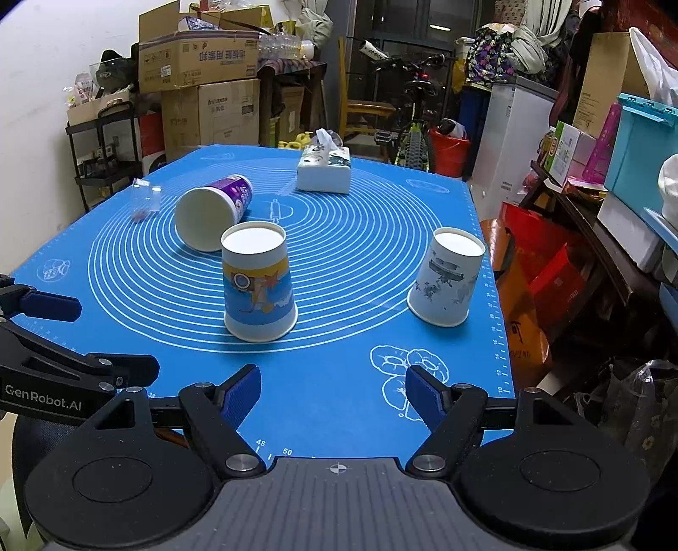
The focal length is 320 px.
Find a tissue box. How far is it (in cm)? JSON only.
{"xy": [330, 176], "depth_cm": 50.3}
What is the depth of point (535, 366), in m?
0.635
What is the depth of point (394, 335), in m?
0.288
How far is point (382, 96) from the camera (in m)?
2.734
